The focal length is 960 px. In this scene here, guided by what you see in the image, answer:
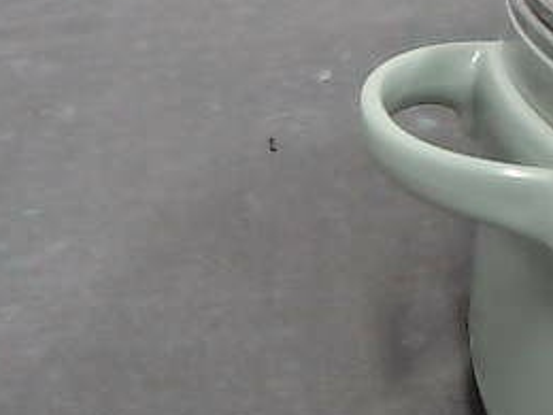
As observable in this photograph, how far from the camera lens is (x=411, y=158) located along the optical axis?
0.189 metres

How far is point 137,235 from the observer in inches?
16.42

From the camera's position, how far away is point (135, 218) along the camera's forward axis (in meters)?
0.430

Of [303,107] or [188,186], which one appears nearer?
[188,186]

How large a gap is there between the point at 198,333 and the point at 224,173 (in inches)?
4.90

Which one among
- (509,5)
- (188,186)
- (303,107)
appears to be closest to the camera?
(509,5)

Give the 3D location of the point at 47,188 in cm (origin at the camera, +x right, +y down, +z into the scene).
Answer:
(-10.8, -0.9, 46.1)

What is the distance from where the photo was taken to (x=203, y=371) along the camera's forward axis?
33.5cm

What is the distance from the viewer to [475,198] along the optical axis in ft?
0.603

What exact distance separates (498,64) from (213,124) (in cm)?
30.1

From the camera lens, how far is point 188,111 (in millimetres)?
525

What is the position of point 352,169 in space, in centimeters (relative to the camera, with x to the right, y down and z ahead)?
(3.6, -1.8, 45.3)

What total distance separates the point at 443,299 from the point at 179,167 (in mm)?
164

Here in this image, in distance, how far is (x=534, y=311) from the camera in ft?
0.712

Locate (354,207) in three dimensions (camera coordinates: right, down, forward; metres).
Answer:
(0.034, 0.000, 0.423)

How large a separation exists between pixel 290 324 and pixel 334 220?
0.247ft

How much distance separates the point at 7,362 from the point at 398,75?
7.60 inches

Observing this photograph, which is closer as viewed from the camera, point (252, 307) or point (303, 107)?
point (252, 307)

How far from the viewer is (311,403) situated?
316 millimetres

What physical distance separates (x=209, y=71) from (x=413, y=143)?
0.395 m

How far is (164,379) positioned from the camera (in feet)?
1.088

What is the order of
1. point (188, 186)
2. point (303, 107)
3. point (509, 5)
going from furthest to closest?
1. point (303, 107)
2. point (188, 186)
3. point (509, 5)
